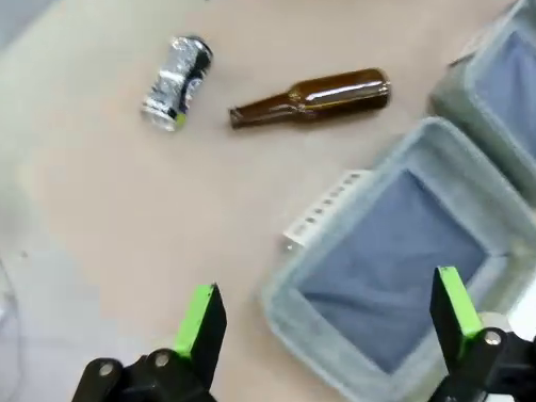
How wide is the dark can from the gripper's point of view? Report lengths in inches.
I'd put it at 2.0 inches.
